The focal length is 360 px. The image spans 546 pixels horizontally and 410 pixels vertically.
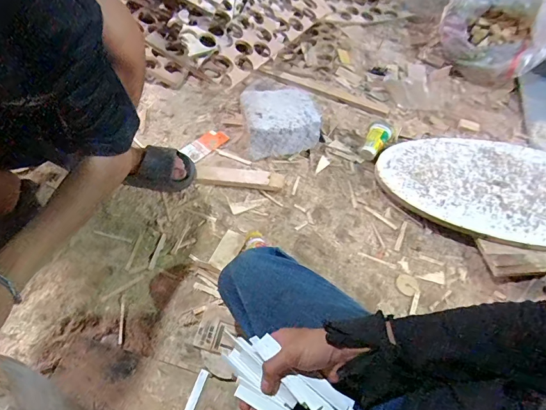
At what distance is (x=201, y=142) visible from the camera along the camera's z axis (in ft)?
3.116

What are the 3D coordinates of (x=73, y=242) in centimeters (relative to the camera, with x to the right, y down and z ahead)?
(-44.4, 8.3, 77.5)

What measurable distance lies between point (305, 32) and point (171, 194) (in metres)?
0.822

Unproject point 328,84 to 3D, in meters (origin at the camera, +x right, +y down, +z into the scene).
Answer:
(0.180, -0.396, 1.202)

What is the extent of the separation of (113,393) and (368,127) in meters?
0.894

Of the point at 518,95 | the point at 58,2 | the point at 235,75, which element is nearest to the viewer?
the point at 58,2

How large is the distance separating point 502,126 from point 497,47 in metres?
0.376

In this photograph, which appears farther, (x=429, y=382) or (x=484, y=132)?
(x=484, y=132)

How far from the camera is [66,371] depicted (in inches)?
23.13

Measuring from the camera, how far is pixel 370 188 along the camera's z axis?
3.003 ft

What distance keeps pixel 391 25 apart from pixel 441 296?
111.0cm

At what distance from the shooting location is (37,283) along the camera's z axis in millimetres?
696

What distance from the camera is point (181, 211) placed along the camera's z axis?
82.4 centimetres

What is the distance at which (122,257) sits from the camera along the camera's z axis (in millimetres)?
747

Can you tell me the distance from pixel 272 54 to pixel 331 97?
0.754 feet

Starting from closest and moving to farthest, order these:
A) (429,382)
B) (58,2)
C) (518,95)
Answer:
1. (429,382)
2. (58,2)
3. (518,95)

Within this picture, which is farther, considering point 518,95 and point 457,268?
point 518,95

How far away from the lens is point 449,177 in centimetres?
92.4

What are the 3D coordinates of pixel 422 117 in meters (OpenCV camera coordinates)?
(0.448, -0.265, 1.127)

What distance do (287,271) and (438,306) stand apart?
39.8 centimetres

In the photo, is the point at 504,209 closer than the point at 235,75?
Yes

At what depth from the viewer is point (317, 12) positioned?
4.268ft

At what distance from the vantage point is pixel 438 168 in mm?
942
